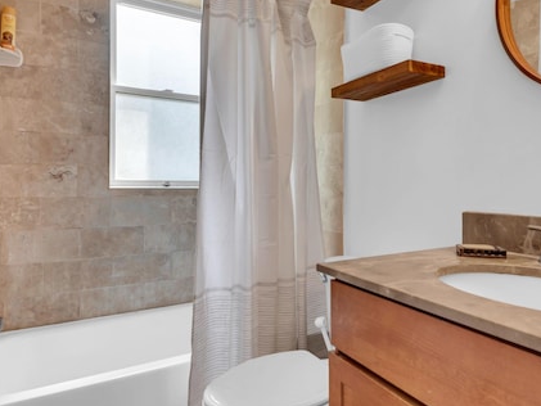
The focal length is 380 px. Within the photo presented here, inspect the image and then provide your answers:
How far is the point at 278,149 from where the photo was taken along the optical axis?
1.68 metres

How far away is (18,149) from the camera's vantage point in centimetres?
202

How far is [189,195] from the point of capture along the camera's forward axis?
8.01 feet

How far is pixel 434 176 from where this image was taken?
1289mm

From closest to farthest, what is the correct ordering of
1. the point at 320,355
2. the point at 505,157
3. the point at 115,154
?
the point at 505,157
the point at 320,355
the point at 115,154

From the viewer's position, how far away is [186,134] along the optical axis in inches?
99.3

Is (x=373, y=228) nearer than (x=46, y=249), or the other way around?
(x=373, y=228)

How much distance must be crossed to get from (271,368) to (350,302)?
69 cm

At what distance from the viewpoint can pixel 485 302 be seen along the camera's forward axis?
23.5 inches

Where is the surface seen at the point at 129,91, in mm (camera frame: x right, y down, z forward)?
(-836, -668, 2319)

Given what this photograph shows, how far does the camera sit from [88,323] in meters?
2.16

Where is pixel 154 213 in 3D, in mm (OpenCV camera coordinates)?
(-686, 62, 2343)

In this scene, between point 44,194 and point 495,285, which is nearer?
point 495,285

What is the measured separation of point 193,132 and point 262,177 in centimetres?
107

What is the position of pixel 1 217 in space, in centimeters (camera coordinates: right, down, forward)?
(-133, 7, 200)

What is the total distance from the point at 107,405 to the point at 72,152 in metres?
1.30

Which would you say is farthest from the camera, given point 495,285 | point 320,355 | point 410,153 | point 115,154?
point 115,154

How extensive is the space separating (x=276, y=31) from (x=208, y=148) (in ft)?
2.09

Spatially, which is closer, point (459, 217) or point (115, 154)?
point (459, 217)

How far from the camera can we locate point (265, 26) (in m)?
1.63

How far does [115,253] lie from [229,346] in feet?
3.32

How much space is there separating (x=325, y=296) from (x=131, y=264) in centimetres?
121

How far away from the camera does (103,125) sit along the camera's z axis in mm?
2196
